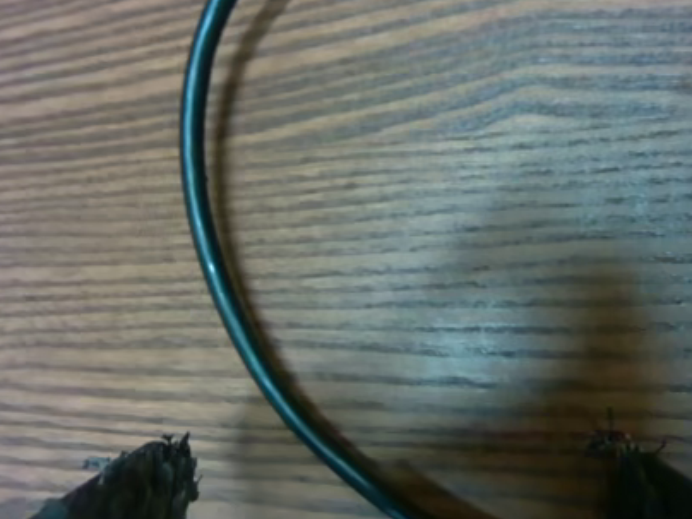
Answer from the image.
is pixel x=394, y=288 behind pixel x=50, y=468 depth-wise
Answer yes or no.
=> no
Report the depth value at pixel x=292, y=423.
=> 114 mm
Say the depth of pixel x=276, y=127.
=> 124 mm
